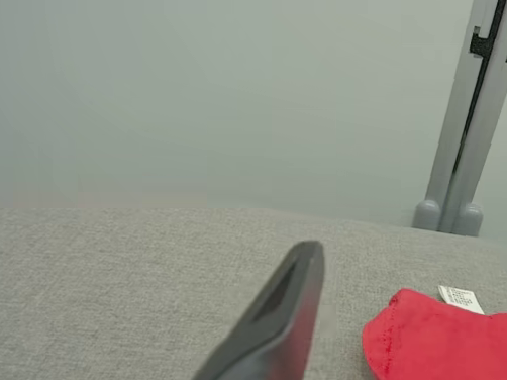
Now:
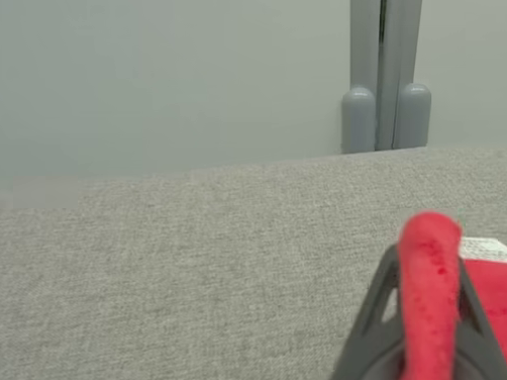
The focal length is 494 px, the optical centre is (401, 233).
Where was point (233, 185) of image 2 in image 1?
[354, 225]
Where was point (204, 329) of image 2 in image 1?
[338, 276]
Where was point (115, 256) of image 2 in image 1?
[296, 239]
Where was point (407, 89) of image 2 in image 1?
[466, 208]
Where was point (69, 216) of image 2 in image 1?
[271, 218]
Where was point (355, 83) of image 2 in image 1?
[428, 197]
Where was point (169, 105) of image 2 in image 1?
[298, 184]
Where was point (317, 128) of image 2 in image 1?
[394, 223]
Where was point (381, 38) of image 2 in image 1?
[454, 170]
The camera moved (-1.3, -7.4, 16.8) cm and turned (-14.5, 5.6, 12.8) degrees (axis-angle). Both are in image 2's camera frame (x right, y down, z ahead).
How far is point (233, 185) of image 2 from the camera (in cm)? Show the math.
Same point in image 1: (354, 225)
Lens distortion: small
Without the rotation = (354, 225) rotated by (14.5, -5.6, -12.8) degrees = (287, 114)
Shift in y = 114 - 185 = -71 px
Pixels from centre = 114 - 233 = -119 px
Depth = (focal length * move down - pixels from centre * move ahead) / shift = (494 * (-7.4) - (-119) * 16.8) / (-71) = (-3655.6 - (-1999.2)) / (-71) = -1656.4 / (-71) = 23.3 cm
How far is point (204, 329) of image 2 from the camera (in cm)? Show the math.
Same point in image 1: (338, 276)
Lens distortion: small
Without the rotation = (338, 276) rotated by (14.5, -5.6, -12.8) degrees = (285, 170)
Shift in y = 170 - 329 = -159 px
Pixels from centre = 170 - 233 = -63 px
Depth = (focal length * move down - pixels from centre * move ahead) / shift = (494 * (-7.4) - (-63) * 16.8) / (-159) = (-3655.6 - (-1058.4)) / (-159) = -2597.2 / (-159) = 16.3 cm
